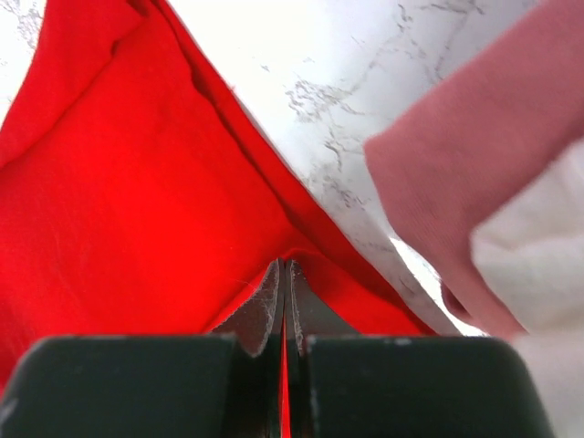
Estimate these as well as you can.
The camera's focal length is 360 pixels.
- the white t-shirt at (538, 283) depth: 2.6 in
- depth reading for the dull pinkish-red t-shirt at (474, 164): 2.9 in
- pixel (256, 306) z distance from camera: 3.8 in
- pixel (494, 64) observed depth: 2.8 in
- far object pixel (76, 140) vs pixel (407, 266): pixel (76, 140)
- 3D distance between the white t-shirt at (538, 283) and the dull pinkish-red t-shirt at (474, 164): 1.0 in
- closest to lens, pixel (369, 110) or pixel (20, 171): pixel (369, 110)
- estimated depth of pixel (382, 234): 6.6 in
